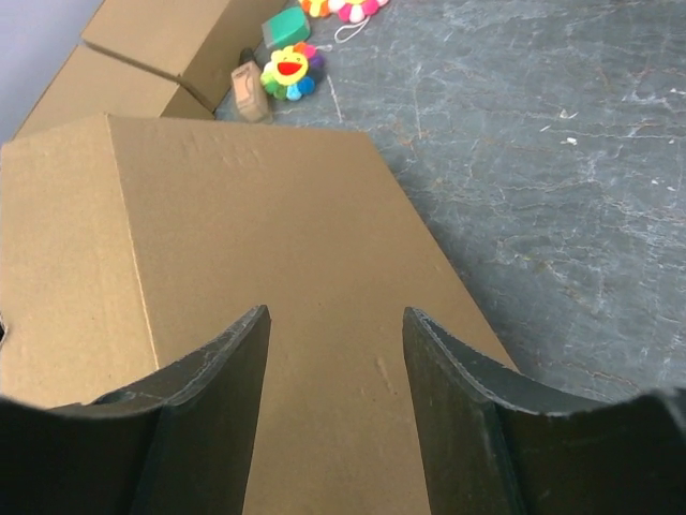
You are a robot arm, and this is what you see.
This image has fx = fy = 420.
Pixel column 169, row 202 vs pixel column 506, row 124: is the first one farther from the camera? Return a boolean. false
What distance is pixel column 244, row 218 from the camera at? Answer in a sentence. Pixel column 244, row 218 has a depth from the camera of 22.7 centimeters.
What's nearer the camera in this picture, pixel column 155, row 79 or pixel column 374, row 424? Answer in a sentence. Between pixel column 155, row 79 and pixel column 374, row 424, the one that comes first in depth is pixel column 374, row 424.
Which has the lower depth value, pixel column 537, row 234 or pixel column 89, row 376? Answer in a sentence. Of pixel column 537, row 234 and pixel column 89, row 376, nearest the camera position is pixel column 89, row 376.
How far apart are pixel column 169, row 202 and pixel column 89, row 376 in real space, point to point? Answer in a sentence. A straight line from pixel column 169, row 202 to pixel column 89, row 376 would be 9.0 centimeters long.
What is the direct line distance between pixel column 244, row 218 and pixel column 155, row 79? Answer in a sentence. The distance separating pixel column 244, row 218 and pixel column 155, row 79 is roughly 34.1 centimeters.
